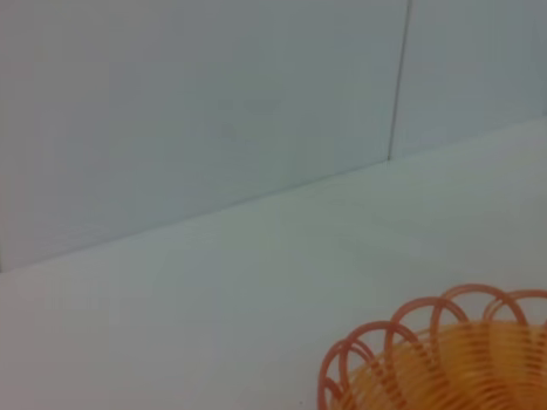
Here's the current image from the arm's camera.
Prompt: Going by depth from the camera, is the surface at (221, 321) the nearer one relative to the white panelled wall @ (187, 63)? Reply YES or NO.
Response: YES

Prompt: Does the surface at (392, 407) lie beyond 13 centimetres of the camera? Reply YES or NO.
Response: YES

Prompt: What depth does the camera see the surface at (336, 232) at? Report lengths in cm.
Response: 51.9 centimetres

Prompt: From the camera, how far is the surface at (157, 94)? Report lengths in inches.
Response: 18.2 inches

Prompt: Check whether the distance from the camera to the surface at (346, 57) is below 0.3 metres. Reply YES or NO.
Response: NO

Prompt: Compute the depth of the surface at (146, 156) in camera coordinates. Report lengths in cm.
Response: 47.3 centimetres

